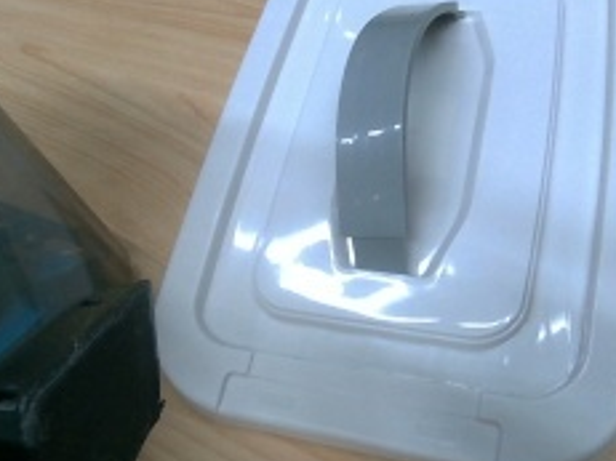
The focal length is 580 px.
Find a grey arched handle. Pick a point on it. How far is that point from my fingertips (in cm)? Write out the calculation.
Where the fingertips would meet: pixel (378, 320), depth: about 11.2 cm
Grey arched handle: pixel (396, 129), depth: about 18.5 cm
Ahead = object depth - fingertip depth = 18.5 - 11.2 = 7.3 cm
Right of the fingertips: about 1.1 cm
Down from the fingertips: about -5.7 cm
Total distance = sqrt(ahead^2 + right^2 + down^2) = sqrt(7.3^2 + 1.1^2 + (-5.7)^2) = 9.3 cm
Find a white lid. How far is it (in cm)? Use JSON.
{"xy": [436, 219], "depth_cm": 21.0}
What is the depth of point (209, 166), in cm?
24.2
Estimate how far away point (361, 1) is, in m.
0.271
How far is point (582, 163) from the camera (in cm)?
20.6
